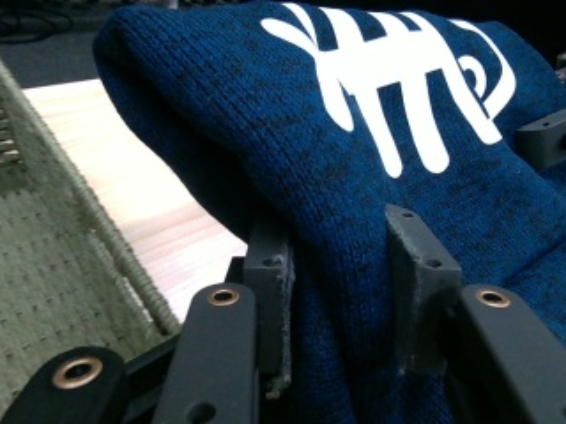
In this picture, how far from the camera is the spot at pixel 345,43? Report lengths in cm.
12.6
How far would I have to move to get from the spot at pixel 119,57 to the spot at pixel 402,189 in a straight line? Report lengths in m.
0.089
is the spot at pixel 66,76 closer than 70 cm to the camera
no
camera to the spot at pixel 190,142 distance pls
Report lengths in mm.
99
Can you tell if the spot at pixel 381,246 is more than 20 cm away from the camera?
no
